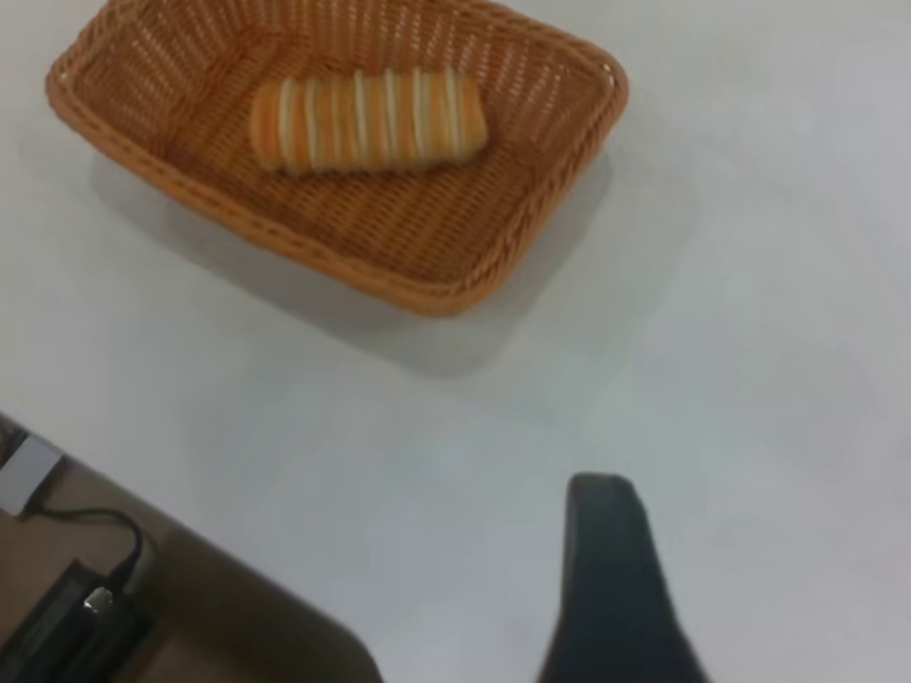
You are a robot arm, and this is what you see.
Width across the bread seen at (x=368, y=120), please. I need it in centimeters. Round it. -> ~6 cm
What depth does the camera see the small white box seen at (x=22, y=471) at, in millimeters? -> ~1463 mm
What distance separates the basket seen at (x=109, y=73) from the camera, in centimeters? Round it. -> ~60 cm
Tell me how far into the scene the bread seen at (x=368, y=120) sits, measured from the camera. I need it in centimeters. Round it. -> ~60 cm
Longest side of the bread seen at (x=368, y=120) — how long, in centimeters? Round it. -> ~14 cm
